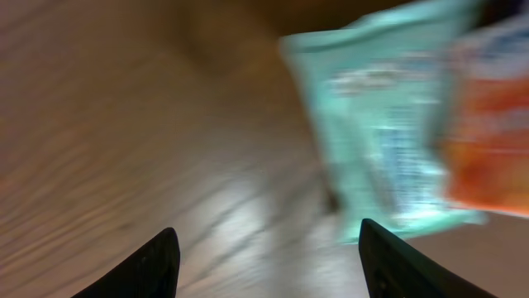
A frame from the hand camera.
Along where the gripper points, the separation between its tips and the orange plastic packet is 44 mm.
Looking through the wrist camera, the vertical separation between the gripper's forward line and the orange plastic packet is 18 mm up.
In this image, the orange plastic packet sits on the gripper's right.
